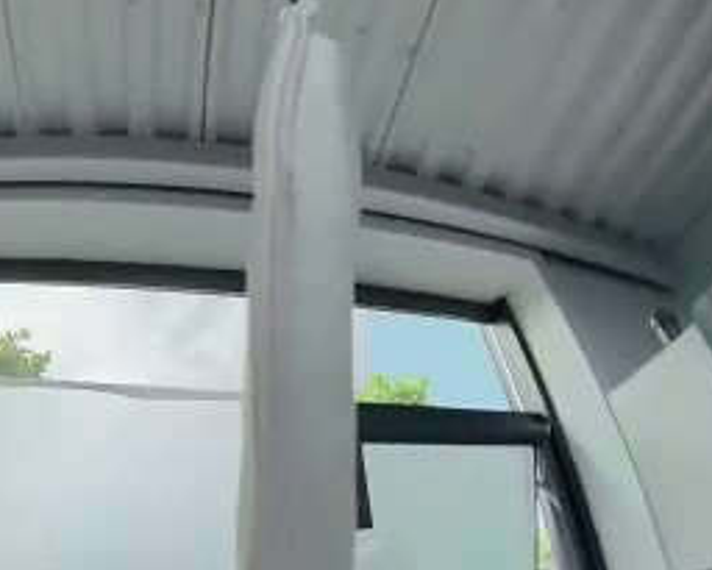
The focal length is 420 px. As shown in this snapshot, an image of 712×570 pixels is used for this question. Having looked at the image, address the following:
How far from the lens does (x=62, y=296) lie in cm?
139.5

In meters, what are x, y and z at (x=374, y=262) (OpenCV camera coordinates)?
(0.075, -0.093, 1.760)

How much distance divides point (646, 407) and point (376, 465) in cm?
88.8

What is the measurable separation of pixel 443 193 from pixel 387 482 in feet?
3.911

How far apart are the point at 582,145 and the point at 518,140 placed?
12.64 inches

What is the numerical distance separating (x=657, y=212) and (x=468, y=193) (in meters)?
1.171

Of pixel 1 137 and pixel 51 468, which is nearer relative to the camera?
pixel 51 468

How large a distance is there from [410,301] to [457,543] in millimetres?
1023

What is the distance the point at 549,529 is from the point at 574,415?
426 mm

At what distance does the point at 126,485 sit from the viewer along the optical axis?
0.975 metres

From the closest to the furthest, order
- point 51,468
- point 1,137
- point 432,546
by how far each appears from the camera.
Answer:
point 51,468
point 432,546
point 1,137

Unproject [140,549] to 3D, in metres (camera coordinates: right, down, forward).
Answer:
(-0.565, 0.686, 0.861)

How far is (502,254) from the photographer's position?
182.7 centimetres

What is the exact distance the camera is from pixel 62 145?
1.369 meters

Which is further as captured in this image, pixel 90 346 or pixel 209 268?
pixel 209 268

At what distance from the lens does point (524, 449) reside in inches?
59.10

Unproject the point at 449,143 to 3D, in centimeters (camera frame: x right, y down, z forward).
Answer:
(38.7, -59.0, 177.9)

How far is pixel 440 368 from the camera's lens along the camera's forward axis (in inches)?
66.23

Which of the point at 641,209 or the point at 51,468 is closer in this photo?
the point at 51,468

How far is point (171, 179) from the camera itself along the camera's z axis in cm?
146.3

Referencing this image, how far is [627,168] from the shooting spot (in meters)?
1.947

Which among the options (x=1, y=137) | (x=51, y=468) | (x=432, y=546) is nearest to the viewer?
(x=51, y=468)

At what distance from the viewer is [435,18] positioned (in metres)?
1.433
